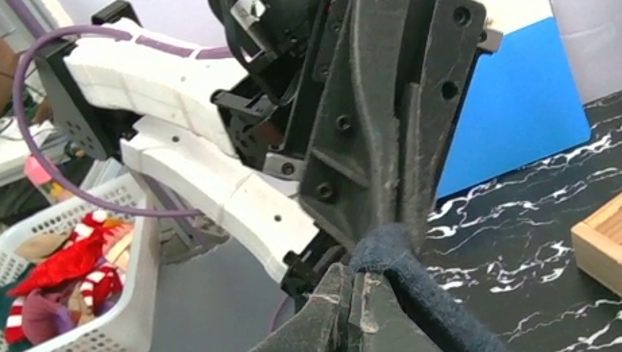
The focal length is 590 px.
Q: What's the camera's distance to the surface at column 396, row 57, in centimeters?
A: 22.2 cm.
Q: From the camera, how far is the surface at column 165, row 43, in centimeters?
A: 47.6 cm.
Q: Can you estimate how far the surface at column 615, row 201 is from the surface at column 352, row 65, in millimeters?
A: 431 mm.
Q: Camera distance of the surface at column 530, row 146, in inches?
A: 28.2 in.
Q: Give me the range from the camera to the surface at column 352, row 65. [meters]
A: 0.222 m.
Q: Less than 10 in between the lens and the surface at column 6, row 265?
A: No.
